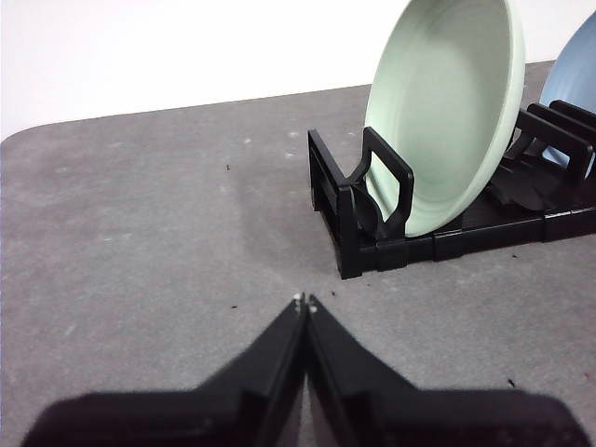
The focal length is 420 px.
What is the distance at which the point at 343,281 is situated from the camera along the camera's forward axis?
1.087 feet

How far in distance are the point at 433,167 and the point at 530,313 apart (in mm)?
127

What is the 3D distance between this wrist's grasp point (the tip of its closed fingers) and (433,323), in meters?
0.182

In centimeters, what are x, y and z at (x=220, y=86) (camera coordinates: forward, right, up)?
(74.3, -14.9, 24.2)

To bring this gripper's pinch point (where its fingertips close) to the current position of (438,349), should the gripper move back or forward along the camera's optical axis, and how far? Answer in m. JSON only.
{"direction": "forward", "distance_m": 0.137}

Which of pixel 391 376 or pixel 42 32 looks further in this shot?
pixel 42 32

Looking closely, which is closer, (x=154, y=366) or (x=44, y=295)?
(x=154, y=366)

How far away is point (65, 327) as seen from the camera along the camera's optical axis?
31.1 centimetres

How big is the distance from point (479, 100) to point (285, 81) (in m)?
0.523

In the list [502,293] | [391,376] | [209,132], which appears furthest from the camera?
[209,132]

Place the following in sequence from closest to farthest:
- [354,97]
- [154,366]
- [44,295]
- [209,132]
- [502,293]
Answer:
[154,366] → [502,293] → [44,295] → [209,132] → [354,97]

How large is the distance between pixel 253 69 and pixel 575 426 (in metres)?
0.759

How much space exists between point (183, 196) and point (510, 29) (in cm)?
34.6

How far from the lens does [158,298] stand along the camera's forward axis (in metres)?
0.330

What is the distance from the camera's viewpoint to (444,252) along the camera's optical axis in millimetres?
338

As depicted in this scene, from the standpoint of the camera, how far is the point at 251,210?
1.411 ft

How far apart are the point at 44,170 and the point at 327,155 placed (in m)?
0.411

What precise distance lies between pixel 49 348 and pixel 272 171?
0.289 meters

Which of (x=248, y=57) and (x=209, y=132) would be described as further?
(x=248, y=57)

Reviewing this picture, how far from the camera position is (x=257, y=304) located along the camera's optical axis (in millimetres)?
318

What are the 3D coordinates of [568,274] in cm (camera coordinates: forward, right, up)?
(31.4, 19.4, -3.7)

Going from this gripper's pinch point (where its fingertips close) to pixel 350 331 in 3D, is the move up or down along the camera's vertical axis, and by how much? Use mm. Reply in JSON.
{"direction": "down", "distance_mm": 46}

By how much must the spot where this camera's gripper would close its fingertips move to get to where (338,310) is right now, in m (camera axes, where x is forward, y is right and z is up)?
(0.174, 0.024, -0.036)

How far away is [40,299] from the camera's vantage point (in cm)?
33.8

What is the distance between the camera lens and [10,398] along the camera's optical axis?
0.867 feet

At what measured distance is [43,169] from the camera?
55.6 cm

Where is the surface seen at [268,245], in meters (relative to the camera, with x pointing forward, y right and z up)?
(0.379, -0.033, -0.019)
